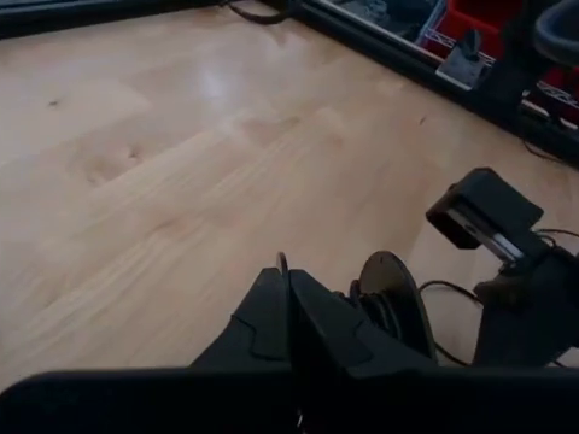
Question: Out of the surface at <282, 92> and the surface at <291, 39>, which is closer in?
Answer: the surface at <282, 92>

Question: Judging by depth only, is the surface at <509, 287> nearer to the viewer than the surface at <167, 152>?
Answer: yes

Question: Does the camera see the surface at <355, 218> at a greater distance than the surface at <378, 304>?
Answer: yes

